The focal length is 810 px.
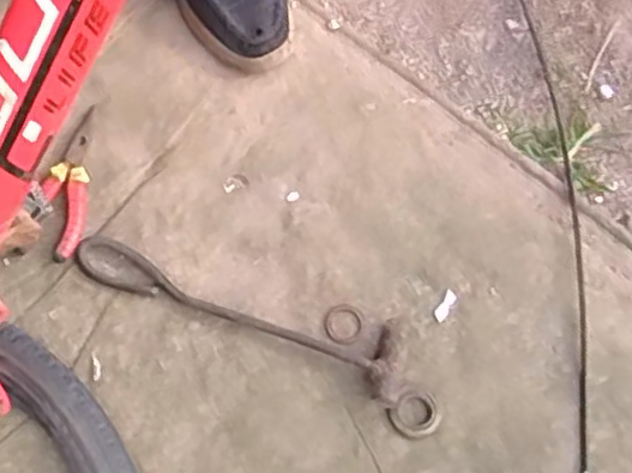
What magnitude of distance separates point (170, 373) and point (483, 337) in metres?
0.270

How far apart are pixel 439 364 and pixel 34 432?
34.3 cm

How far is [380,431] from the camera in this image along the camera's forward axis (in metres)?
0.677

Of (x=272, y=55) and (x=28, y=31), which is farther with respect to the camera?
(x=272, y=55)

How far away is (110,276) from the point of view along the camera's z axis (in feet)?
2.297

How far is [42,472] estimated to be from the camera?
0.639 m

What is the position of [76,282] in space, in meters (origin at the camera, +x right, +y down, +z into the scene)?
(-0.209, 0.040, 0.692)

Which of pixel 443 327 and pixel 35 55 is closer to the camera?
pixel 35 55

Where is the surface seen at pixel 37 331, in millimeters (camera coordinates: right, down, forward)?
(-238, 81, 677)

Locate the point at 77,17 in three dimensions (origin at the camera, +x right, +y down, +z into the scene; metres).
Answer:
(-0.121, -0.111, 0.401)

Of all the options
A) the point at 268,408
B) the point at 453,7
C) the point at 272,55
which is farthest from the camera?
the point at 453,7

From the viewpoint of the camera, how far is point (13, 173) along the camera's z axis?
442 mm

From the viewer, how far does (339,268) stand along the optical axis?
0.715 meters

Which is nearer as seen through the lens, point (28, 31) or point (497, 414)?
point (28, 31)

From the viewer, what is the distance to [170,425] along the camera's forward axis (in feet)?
2.185

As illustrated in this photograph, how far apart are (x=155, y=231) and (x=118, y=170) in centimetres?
7.0

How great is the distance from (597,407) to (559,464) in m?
0.059

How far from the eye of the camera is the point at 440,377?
0.697 meters

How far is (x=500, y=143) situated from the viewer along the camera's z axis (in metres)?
0.789

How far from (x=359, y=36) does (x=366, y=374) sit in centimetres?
34.3

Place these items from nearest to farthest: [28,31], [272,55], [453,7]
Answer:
[28,31] → [272,55] → [453,7]

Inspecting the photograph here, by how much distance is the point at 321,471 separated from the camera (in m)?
0.662

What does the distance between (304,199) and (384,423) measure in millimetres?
208
